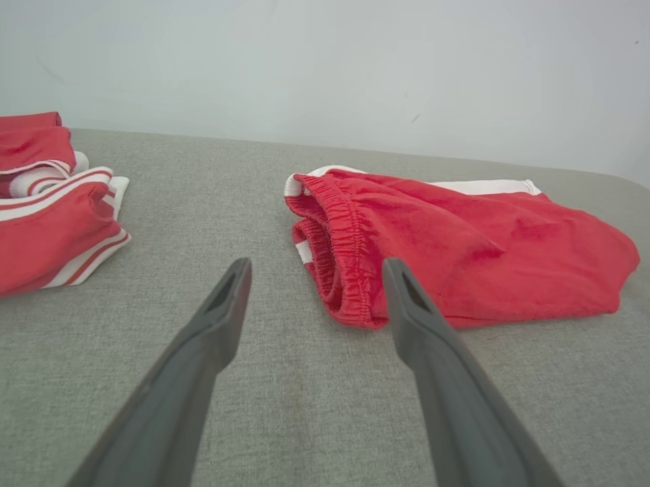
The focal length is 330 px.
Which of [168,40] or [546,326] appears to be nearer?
[546,326]

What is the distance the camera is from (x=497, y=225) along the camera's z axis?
27.2 centimetres

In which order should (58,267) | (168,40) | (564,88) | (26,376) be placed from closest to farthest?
1. (26,376)
2. (58,267)
3. (168,40)
4. (564,88)

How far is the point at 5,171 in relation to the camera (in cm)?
19.4

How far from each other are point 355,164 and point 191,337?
32.6cm

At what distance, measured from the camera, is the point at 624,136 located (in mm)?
705

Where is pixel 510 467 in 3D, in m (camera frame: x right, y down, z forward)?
(0.029, 0.035, 0.053)

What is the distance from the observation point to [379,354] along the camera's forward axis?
0.638ft

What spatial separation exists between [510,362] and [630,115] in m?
0.772

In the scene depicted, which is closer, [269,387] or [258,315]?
[269,387]

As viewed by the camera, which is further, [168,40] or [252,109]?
[252,109]

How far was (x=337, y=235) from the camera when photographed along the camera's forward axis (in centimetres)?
18.1

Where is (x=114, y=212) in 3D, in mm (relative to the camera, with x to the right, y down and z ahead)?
(-154, -23, 234)

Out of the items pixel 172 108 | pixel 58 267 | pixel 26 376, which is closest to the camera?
pixel 26 376

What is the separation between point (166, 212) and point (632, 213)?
54.5 cm

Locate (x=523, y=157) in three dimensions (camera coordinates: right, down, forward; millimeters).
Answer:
(409, -179, 688)

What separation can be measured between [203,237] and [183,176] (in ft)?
0.298

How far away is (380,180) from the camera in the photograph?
26.2cm

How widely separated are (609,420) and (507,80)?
0.559 metres

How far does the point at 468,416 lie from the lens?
61 millimetres

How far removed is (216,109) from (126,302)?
0.407m

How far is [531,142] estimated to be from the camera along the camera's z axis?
26.26 inches

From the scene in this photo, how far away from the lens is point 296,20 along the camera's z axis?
449 millimetres
